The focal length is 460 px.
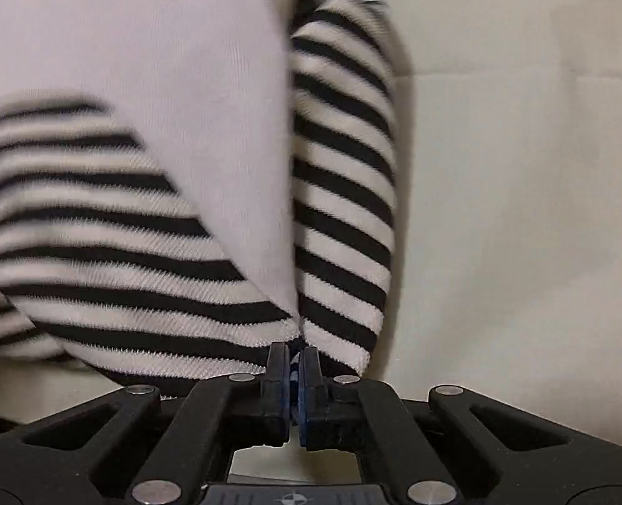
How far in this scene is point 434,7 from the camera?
243 mm

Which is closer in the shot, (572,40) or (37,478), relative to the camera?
(37,478)

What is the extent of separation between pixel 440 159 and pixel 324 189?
0.223 feet

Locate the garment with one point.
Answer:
[137, 15]

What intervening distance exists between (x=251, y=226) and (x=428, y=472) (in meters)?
0.127

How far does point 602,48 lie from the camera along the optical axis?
0.703 ft

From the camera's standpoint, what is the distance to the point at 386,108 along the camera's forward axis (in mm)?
198

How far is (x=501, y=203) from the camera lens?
20.4 cm

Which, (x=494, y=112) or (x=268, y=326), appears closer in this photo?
(x=268, y=326)

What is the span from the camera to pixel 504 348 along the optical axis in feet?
0.615

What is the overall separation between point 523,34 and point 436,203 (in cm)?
12.0

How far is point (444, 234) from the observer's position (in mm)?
206

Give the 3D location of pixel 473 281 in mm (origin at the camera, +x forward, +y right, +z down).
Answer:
(198, 71, 13)

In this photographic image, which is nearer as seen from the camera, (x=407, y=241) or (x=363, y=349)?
(x=363, y=349)

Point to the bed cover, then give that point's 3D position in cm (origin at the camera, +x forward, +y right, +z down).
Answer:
(580, 140), at (20.3, 13.6, -5.6)

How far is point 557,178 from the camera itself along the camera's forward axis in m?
0.201

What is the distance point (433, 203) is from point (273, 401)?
14.2 cm

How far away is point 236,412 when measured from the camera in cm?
9.1

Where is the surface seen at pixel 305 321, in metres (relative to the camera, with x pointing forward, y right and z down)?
(0.173, -0.002, 0.026)
